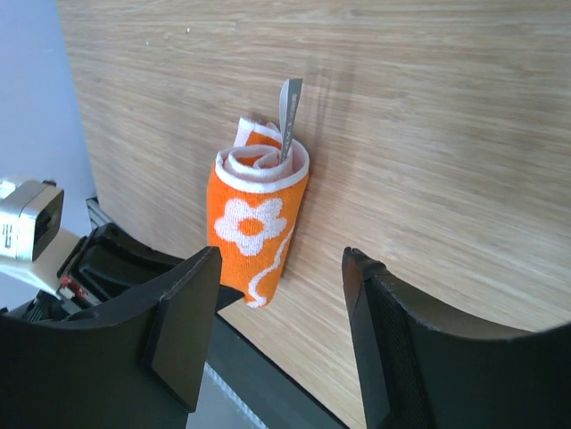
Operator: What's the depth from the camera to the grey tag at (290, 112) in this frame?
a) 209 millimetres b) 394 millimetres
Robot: a)
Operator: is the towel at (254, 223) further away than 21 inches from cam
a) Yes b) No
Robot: b)
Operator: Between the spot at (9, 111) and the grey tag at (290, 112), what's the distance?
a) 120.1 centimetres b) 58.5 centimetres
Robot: b)
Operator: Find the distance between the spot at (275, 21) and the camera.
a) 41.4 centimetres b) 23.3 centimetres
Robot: b)
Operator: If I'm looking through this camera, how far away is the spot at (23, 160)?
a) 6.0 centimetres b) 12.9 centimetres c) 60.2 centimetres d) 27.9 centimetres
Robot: c)
